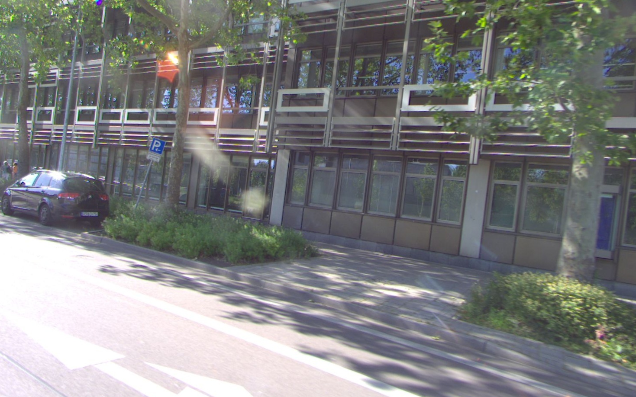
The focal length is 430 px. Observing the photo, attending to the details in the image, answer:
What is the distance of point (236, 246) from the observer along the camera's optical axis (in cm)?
974

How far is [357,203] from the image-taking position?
1589 cm

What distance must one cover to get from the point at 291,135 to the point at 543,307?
1185cm

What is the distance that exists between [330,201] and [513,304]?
32.0 ft

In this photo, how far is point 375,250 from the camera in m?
15.2

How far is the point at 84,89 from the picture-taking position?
94.5 feet

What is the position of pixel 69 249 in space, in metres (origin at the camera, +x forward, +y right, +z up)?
(8.93, -5.31, -1.05)

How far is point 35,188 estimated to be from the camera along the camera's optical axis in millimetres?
12741

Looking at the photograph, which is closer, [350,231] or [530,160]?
[530,160]

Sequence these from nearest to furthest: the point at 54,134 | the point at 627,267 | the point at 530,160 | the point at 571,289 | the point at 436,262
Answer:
the point at 571,289, the point at 627,267, the point at 530,160, the point at 436,262, the point at 54,134

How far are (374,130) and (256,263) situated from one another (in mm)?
6587

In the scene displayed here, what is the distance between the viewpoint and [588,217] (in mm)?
7194

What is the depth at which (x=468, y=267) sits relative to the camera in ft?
44.6

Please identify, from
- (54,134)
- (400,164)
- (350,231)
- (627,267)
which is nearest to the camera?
(627,267)

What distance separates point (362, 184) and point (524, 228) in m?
5.51

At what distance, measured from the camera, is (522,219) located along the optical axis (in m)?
13.1

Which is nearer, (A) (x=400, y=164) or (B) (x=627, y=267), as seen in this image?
(B) (x=627, y=267)

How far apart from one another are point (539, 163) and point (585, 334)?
25.5 ft

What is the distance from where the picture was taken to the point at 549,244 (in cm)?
1256

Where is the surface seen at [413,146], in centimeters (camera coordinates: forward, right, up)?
(1473, 324, 170)

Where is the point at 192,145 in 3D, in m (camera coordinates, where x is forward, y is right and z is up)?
(23.30, -6.91, 2.78)

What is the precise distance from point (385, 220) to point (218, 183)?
23.9m
